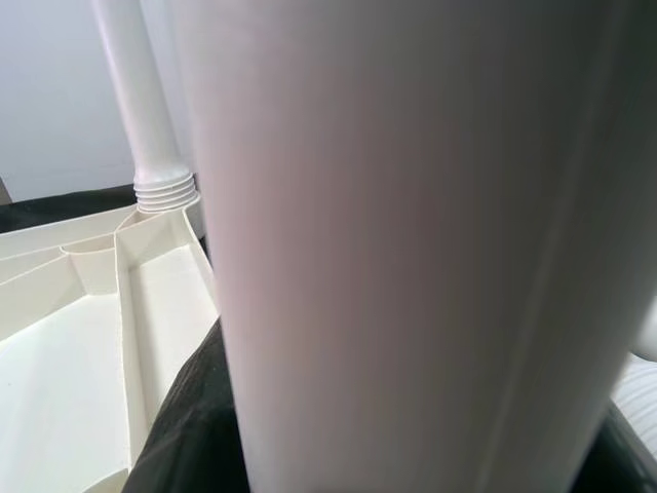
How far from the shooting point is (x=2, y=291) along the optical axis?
26.1cm

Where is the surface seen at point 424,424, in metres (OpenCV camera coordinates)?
(0.014, 0.027, 0.060)

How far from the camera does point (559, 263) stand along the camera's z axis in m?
0.049

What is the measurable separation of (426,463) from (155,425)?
0.139 ft

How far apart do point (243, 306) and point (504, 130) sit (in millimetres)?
42

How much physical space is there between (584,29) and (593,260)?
1.00 inches

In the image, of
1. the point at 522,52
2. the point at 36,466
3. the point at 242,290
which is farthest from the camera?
the point at 36,466

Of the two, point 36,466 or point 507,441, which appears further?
point 36,466

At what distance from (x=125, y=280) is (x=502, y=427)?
259 millimetres

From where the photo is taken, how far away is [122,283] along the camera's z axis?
0.258m

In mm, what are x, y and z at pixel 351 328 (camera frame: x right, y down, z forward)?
(3, 12, 55)

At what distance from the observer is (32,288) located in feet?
0.871

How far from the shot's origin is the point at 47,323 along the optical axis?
26.3 cm

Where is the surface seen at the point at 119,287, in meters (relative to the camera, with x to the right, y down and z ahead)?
(-0.126, 0.027, 0.250)

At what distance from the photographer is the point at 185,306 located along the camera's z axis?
0.810 feet

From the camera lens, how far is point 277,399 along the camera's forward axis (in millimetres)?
63

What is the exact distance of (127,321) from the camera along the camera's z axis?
0.232 meters

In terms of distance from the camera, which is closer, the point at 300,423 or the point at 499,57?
the point at 499,57

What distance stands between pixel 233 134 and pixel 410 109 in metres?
0.022

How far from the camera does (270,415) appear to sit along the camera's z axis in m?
0.065

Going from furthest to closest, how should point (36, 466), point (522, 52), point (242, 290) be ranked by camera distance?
point (36, 466) > point (242, 290) > point (522, 52)

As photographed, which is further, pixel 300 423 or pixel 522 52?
pixel 300 423
